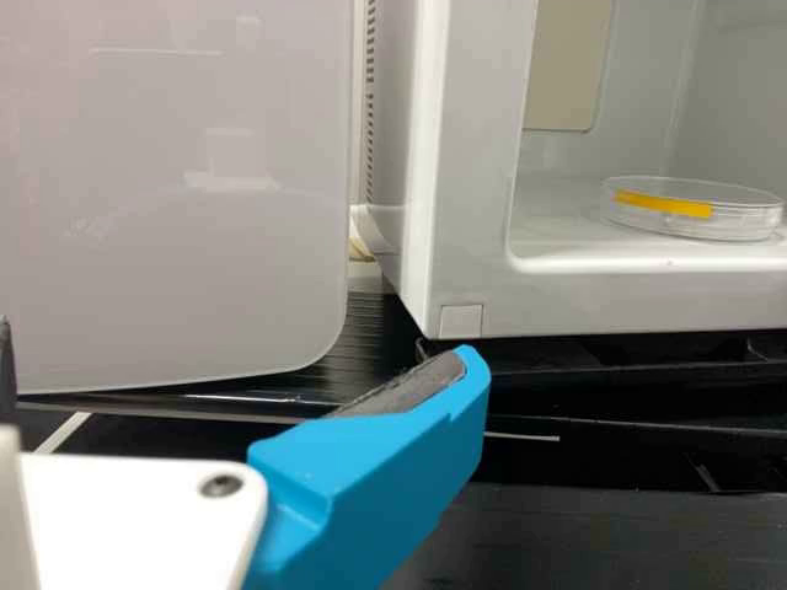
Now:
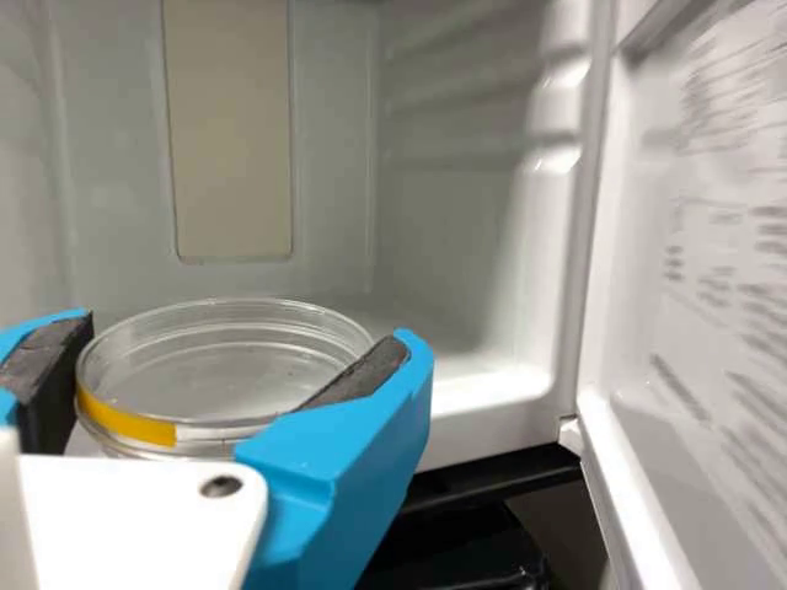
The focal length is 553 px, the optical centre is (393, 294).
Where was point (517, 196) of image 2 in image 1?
out of view
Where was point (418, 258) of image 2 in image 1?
[758, 127]
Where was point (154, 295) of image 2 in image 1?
hidden
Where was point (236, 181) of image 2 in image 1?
[556, 45]
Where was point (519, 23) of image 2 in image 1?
out of view
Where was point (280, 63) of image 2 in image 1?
out of view
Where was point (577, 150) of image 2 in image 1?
out of view
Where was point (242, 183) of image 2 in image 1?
[561, 48]
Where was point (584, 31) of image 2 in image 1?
out of view
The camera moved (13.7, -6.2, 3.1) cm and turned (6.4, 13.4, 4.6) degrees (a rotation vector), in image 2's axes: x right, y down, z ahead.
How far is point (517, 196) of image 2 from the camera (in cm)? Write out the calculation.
In image 1: out of view, so can't triangulate
Depth ≈ 32.5 cm
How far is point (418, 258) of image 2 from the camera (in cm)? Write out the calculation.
In image 1: (758, 127)
Lens distortion: small
With the camera's turn undone = (758, 127) rotated by (-6.4, -13.4, -4.6) degrees = (578, 187)
Parallax in x = 578 - 418 = 160 px
Pixels from centre = 578 - 393 = 185 px
Depth = (focal length * move right - pixels from centre * move ahead) / parallax = (553 * 13.7 - 185 * 3.1) / 160 = (7576.1 - 573.5) / 160 = 7002.6 / 160 = 43.8 cm
